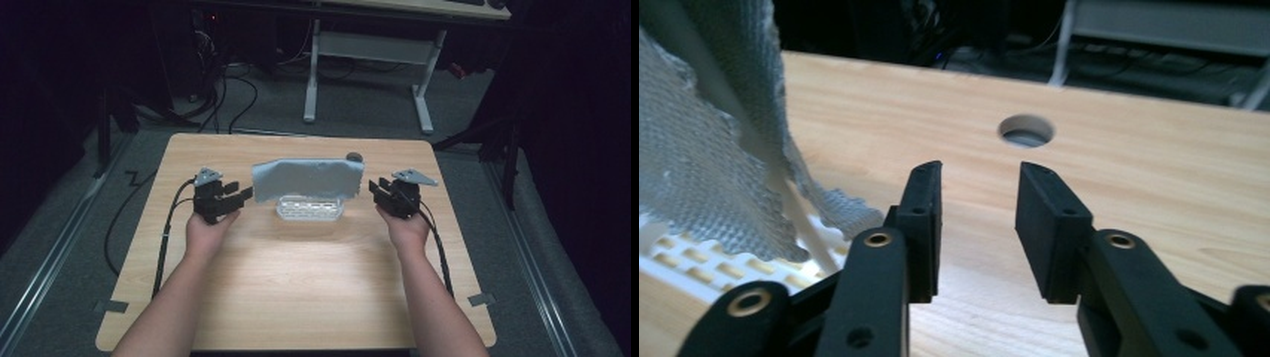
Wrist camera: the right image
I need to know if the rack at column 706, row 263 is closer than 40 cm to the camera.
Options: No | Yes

Yes

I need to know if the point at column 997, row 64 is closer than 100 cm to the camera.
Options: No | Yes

No

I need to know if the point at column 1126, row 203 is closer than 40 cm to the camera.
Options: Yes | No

Yes

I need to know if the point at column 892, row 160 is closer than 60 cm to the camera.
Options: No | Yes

Yes

